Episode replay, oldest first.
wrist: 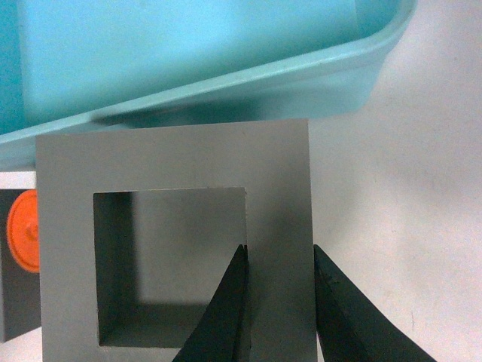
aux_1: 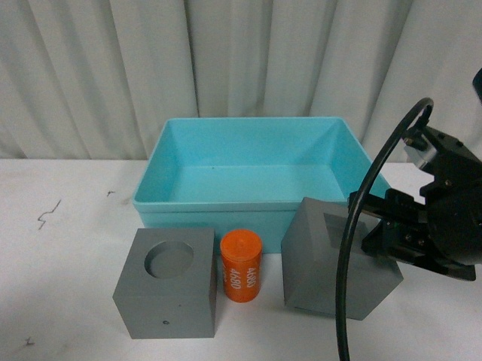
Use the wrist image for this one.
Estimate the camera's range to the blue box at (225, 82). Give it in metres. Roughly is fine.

0.10

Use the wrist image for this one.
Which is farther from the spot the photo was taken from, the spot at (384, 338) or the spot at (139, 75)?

spot at (139, 75)

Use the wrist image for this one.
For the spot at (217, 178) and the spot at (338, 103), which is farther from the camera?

spot at (338, 103)

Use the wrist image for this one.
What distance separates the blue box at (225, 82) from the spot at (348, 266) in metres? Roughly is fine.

0.14

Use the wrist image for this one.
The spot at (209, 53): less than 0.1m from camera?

no

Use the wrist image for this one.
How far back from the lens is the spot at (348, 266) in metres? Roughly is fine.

0.18

